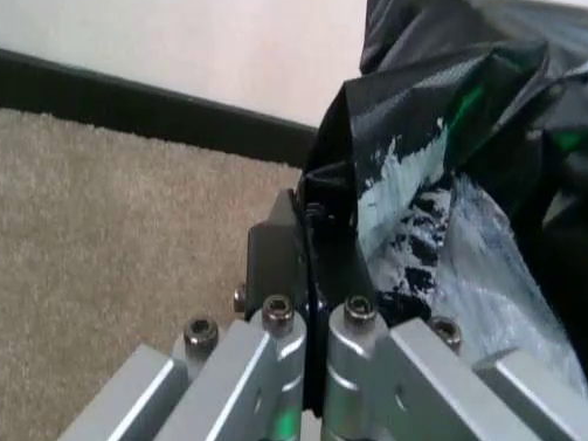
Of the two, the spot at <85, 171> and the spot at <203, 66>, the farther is the spot at <203, 66>.
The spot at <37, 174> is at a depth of 35.1 centimeters.
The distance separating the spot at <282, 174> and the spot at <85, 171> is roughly 25.5 centimeters.
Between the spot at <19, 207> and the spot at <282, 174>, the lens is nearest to the spot at <19, 207>.
